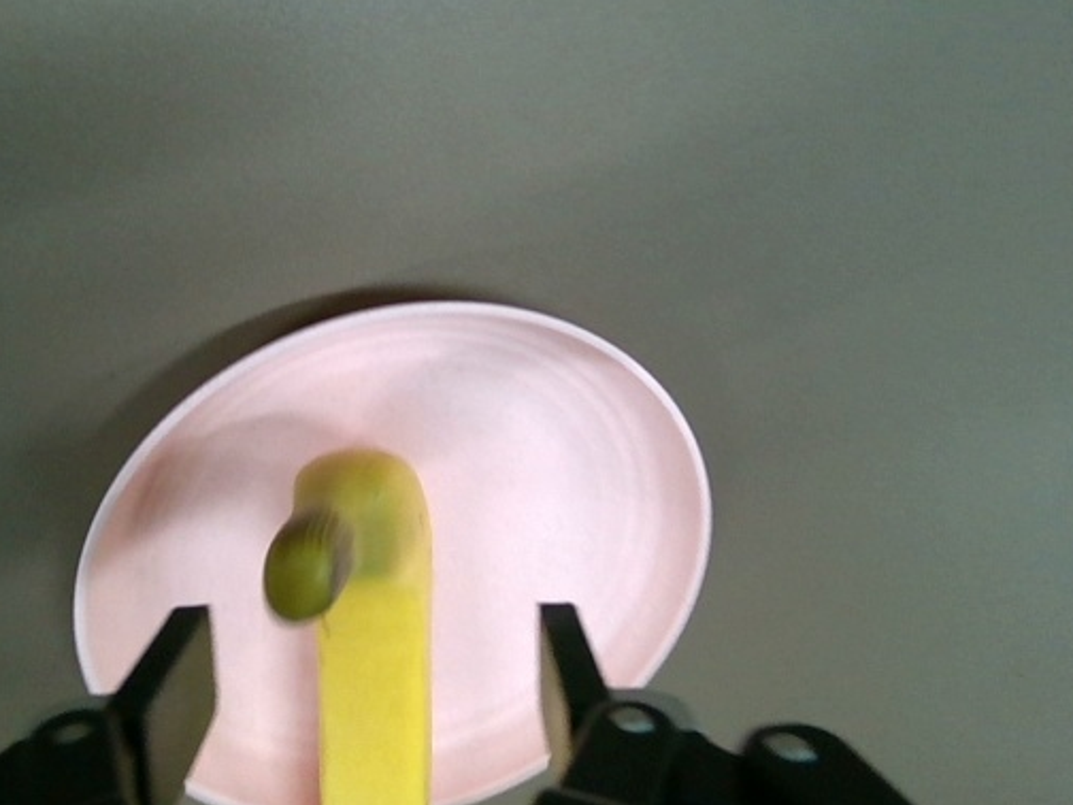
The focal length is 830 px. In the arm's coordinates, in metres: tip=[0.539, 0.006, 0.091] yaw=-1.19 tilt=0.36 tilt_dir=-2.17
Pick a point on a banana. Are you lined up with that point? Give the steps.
Banana: at (350, 561)
Spot straight below the gripper: (347, 522)
Error right in the image ≈ -0.002 m
Error up in the image ≈ 0.007 m (as if seen from straight overhead; perspective puts the point's pixel below the landing spot)
Image right, in the arm's axes = (cos(yaw), sin(yaw)) = (cos(-1.19), sin(-1.19)) = (0.372, -0.928)
Image up, in the arm's axes = (-sin(yaw), cos(yaw)) = (0.928, 0.372)
Move = error right · image right + error up · image up = -0.002 · (0.372, -0.928) + 0.007 · (0.928, 0.372) = (0.006, 0.004) m
New position = tip + move = (0.539, 0.006) + (0.006, 0.004) = (0.545, 0.010) m
Distance to move = √(0.006² + 0.004²) = 0.007 m
Lined up (within 0.02 m)? 0.007 < 0.02, so yes
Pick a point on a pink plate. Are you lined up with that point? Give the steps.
Pink plate: at (554, 454)
Spot straight below the gripper: (347, 522)
Error right in the image ≈ 0.069 m
Error up in the image ≈ -0.015 m (as if seen from straight overhead; perspective puts the point's pixel above the landing spot)
Image right, in the arm's axes = (cos(yaw), sin(yaw)) = (cos(-1.19), sin(-1.19)) = (0.372, -0.928)
Image up, in the arm's axes = (-sin(yaw), cos(yaw)) = (0.928, 0.372)
Move = error right · image right + error up · image up = 0.069 · (0.372, -0.928) + (-0.015) · (0.928, 0.372) = (0.012, -0.070) m
New position = tip + move = (0.539, 0.006) + (0.012, -0.070) = (0.551, -0.064) m
Distance to move = √(0.012² + (-0.070)²) = 0.071 m
Lined up (within 0.02 m)? 0.071 ≥ 0.02, so no
